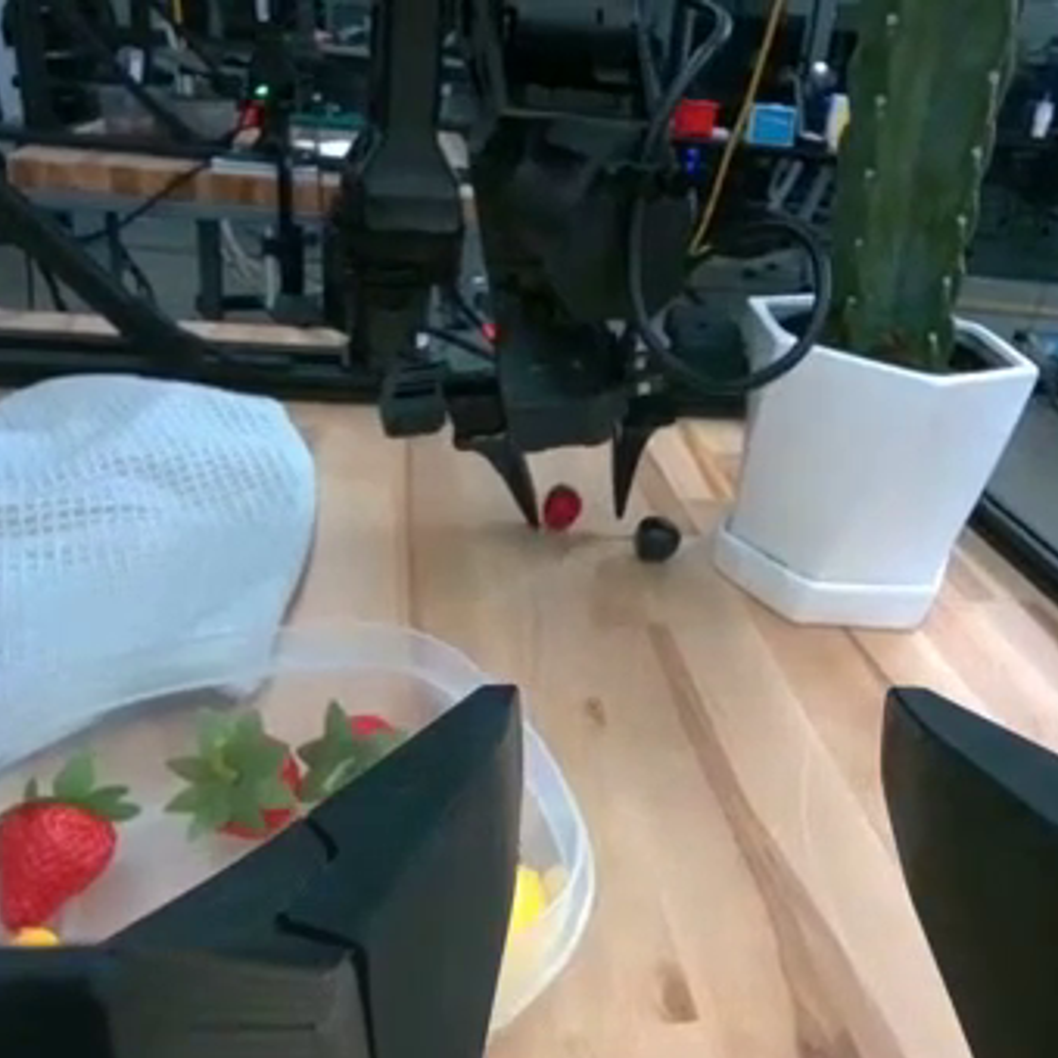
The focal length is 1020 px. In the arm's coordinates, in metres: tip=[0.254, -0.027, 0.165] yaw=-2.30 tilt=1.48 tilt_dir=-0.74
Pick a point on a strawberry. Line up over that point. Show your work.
Strawberry: at (54, 844)
Where the gripper would land: below the image
Offset right in the image ~ -0.156 m
Offset up in the image ~ 0.125 m
Image right, in the arm's axes = (cos(yaw), sin(yaw)) = (cos(-2.30), sin(-2.30)) = (-0.666, -0.746)
Image up, in the arm's axes = (-sin(yaw), cos(yaw)) = (0.746, -0.666)
Move = offset right * image right + offset up * image up = -0.156 * (-0.666, -0.746) + 0.125 * (0.746, -0.666) = (0.197, 0.033) m
Goal = tip + move = (0.254, -0.027) + (0.197, 0.033) = (0.451, 0.006) m
Length of the move = sqrt(0.197**2 + 0.033**2) = 0.200 m
Lined up before moving (within 0.02 m)? 0.200 >= 0.02, so no
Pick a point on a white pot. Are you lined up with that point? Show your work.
White pot: at (875, 437)
Where the gripper would land: below the image
Offset right in the image ~ 0.102 m
Offset up in the image ~ 0.329 m
Image right, in the arm's axes = (cos(yaw), sin(yaw)) = (cos(-2.30), sin(-2.30)) = (-0.666, -0.746)
Image up, in the arm's axes = (-sin(yaw), cos(yaw)) = (0.746, -0.666)
Move = offset right * image right + offset up * image up = 0.102 * (-0.666, -0.746) + 0.329 * (0.746, -0.666) = (0.178, -0.295) m
Goal = tip + move = (0.254, -0.027) + (0.178, -0.295) = (0.432, -0.322) m
Length of the move = sqrt(0.178**2 + (-0.295)**2) = 0.345 m
Lined up (within 0.02 m)? 0.345 >= 0.02, so no
